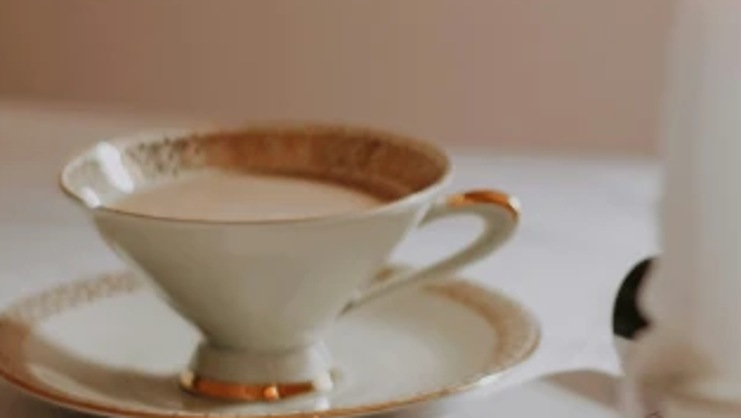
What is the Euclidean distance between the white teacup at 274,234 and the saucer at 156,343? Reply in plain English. About 4.4 in apart.
